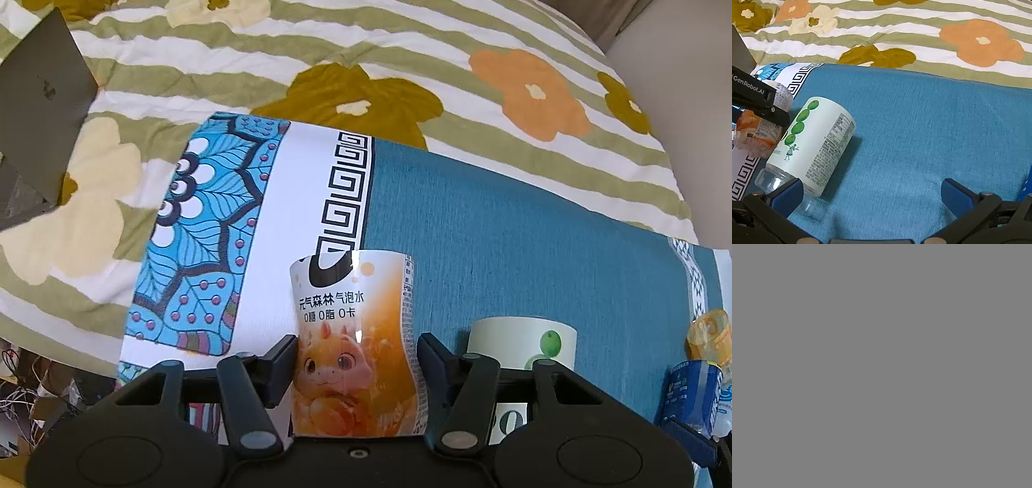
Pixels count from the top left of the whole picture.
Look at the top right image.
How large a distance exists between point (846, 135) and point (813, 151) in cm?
4.3

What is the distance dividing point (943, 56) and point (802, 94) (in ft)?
1.483

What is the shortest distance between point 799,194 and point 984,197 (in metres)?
0.103

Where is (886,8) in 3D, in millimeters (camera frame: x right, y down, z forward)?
(22, -470, 812)

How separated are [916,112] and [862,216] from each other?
5.40 inches

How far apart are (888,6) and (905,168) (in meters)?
0.801

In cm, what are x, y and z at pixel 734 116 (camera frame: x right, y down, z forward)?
(-19.0, -0.8, 23.2)

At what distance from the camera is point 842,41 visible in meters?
0.730

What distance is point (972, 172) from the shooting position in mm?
209

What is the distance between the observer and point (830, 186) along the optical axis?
218mm

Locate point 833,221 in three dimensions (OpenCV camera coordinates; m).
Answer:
(-0.048, 0.099, 0.195)

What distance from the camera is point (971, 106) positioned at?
0.853 ft

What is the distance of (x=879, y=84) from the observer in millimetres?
299

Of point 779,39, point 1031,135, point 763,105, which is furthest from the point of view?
point 779,39

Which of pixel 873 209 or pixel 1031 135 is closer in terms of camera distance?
pixel 873 209

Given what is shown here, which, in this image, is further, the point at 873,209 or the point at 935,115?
the point at 935,115

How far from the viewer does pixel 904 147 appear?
23.7 cm

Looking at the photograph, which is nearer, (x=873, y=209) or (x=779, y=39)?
(x=873, y=209)

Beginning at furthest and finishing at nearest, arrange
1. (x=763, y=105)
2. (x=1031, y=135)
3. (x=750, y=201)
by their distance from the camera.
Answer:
(x=1031, y=135) > (x=763, y=105) > (x=750, y=201)

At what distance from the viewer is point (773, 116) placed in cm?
20.4

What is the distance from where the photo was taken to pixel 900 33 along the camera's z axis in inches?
27.19

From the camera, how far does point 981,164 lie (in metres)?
0.213

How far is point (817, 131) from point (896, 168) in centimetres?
9.0
